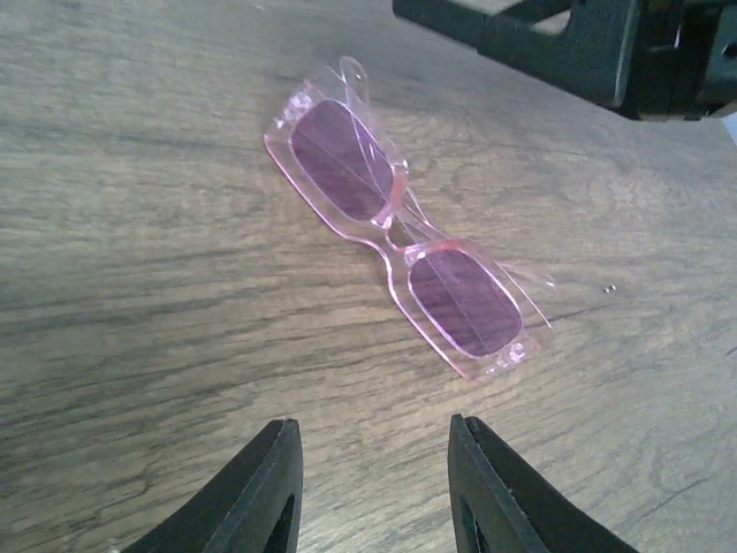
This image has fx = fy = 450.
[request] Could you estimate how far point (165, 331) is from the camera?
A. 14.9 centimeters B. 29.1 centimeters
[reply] A
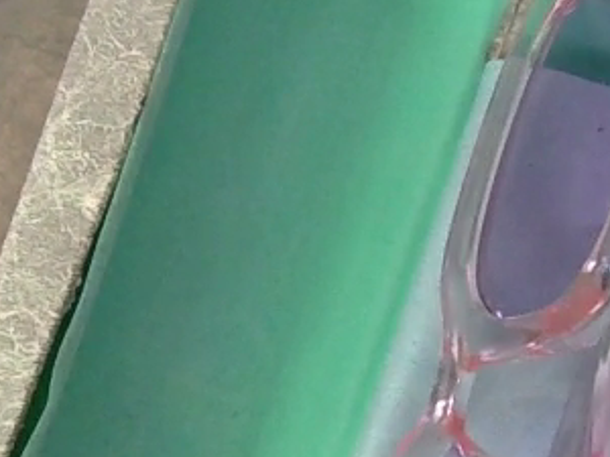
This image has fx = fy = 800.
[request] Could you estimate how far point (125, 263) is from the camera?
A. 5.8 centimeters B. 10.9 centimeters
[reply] B
